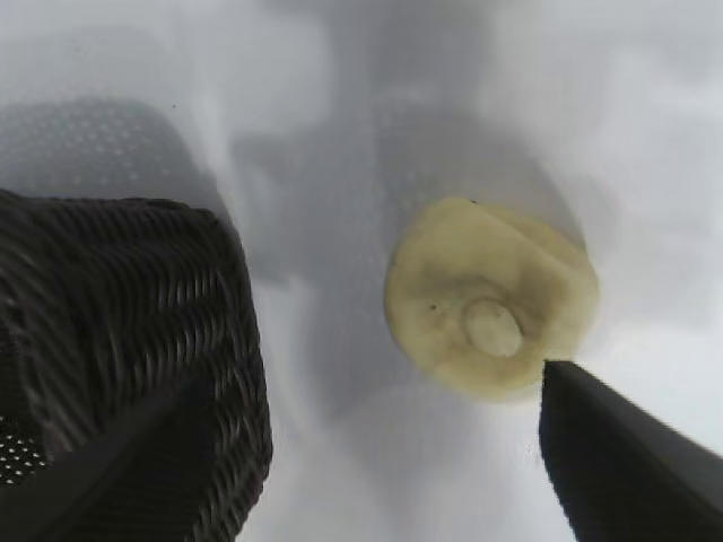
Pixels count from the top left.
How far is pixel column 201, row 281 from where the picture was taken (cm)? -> 20.1 cm or so.
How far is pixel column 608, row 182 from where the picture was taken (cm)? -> 17.2 cm or so.
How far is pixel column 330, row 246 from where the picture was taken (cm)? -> 22.2 cm or so.
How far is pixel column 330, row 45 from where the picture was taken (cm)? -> 20.4 cm or so.
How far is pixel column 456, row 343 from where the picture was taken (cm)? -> 16.4 cm or so.
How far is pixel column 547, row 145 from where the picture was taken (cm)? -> 17.8 cm or so.
